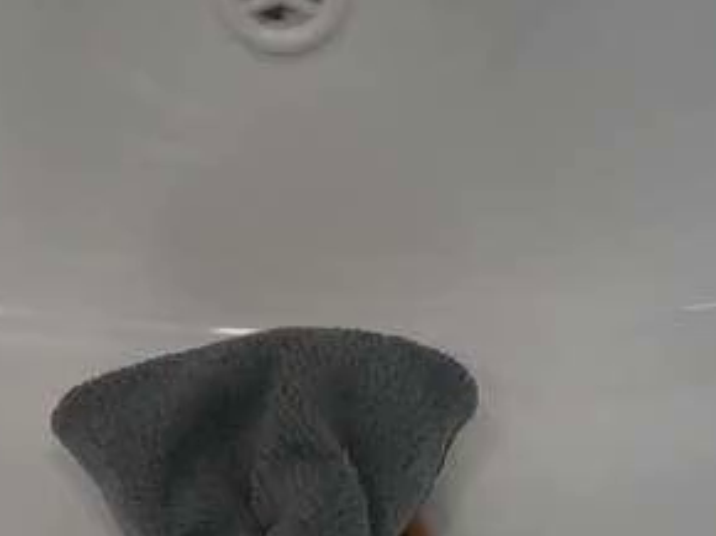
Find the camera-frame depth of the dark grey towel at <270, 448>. About 18.9 cm
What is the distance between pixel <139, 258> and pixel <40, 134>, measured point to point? About 3.9 cm
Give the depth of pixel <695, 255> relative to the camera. About 24.5 cm
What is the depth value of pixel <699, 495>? About 23.2 cm
